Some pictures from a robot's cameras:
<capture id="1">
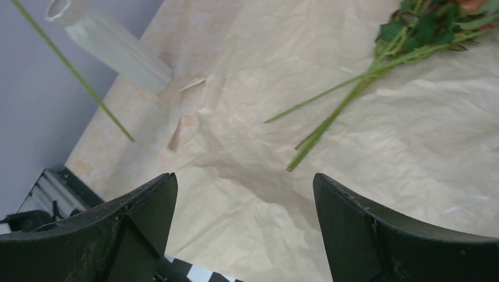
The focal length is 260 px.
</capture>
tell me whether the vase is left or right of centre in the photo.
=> left
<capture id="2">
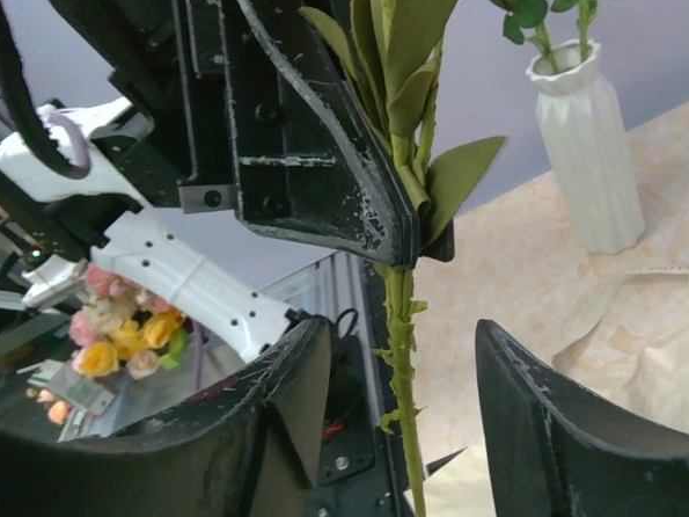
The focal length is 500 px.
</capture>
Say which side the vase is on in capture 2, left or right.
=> right
